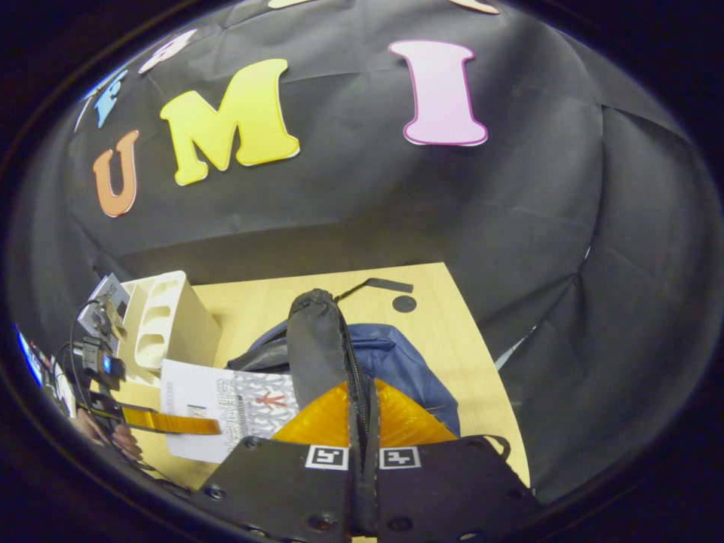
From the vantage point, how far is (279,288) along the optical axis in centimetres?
66.7

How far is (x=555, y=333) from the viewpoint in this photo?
1.874 ft

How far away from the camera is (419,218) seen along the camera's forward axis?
0.560 m

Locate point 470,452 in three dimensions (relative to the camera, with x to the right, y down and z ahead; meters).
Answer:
(0.037, 0.068, 0.056)

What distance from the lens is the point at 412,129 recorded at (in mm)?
417

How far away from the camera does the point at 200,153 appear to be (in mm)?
448

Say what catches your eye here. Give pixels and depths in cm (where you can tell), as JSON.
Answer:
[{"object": "book", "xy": [227, 403]}, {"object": "schoolbag", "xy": [403, 369], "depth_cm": 38.4}]

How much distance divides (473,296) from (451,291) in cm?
13.9

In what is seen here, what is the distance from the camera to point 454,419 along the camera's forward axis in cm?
28.9

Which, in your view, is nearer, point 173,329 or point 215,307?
point 173,329

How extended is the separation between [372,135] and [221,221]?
1.418 feet

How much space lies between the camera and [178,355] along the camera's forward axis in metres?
0.344

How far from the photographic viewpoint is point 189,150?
0.437 metres

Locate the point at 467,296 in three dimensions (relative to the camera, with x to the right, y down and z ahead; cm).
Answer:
(31.2, 7.8, 68.1)

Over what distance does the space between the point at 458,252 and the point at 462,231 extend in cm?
6.9

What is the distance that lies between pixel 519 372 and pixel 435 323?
0.518m

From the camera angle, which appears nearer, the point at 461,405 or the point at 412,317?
the point at 461,405
